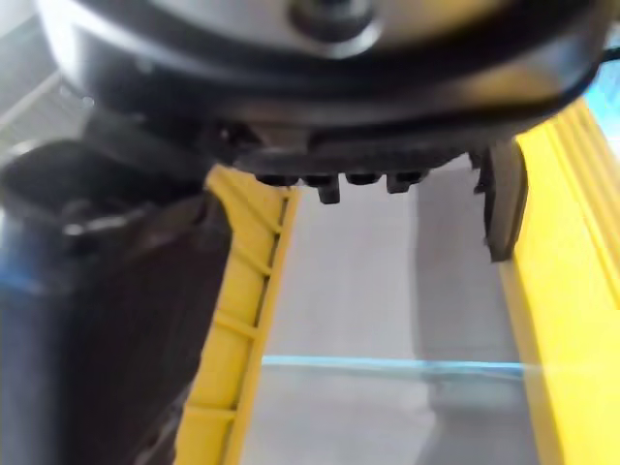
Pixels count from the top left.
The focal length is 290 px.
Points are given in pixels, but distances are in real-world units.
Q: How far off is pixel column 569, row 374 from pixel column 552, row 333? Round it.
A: 2 cm.
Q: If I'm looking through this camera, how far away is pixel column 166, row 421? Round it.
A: 6 cm.
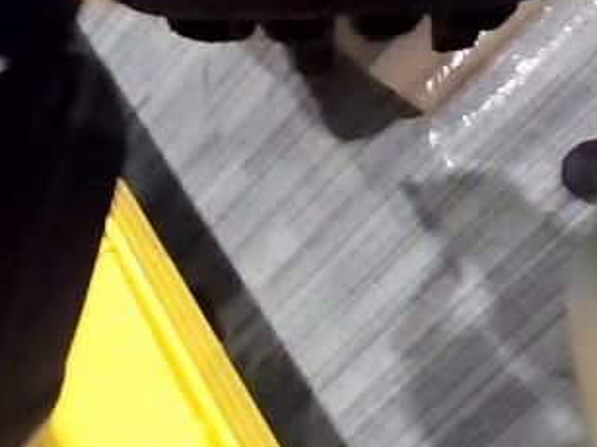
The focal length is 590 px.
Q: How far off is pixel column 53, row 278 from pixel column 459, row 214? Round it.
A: 58 cm.
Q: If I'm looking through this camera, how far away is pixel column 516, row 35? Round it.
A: 58 cm.
